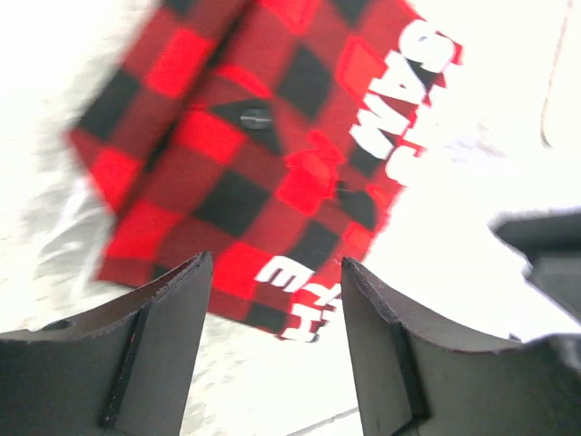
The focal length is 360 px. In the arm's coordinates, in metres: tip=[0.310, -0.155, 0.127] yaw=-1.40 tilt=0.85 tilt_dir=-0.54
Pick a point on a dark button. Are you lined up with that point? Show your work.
Dark button: at (252, 118)
Spot straight below the gripper: (198, 218)
Error right in the image ≈ 0.033 m
Error up in the image ≈ 0.058 m
Image right, in the arm's axes = (cos(yaw), sin(yaw)) = (cos(-1.40), sin(-1.40)) = (0.170, -0.985)
Image up, in the arm's axes = (-sin(yaw), cos(yaw)) = (0.985, 0.170)
Move = error right × image right + error up × image up = 0.033 × (0.170, -0.985) + 0.058 × (0.985, 0.170) = (0.063, -0.023) m
Goal = tip + move = (0.310, -0.155) + (0.063, -0.023) = (0.373, -0.178) m
Distance to move = √(0.063² + (-0.023)²) = 0.067 m
Lined up (within 0.02 m)? 0.067 ≥ 0.02, so no
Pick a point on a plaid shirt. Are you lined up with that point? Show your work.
Plaid shirt: at (219, 145)
Spot straight below the gripper: (198, 218)
Error right in the image ≈ 0.014 m
Error up in the image ≈ 0.043 m
Image right, in the arm's axes = (cos(yaw), sin(yaw)) = (cos(-1.40), sin(-1.40)) = (0.170, -0.985)
Image up, in the arm's axes = (-sin(yaw), cos(yaw)) = (0.985, 0.170)
Move = error right × image right + error up × image up = 0.014 × (0.170, -0.985) + 0.043 × (0.985, 0.170) = (0.045, -0.006) m
Goal = tip + move = (0.310, -0.155) + (0.045, -0.006) = (0.355, -0.161) m
Distance to move = √(0.045² + (-0.006)²) = 0.045 m
Lined up (within 0.02 m)? 0.045 ≥ 0.02, so no
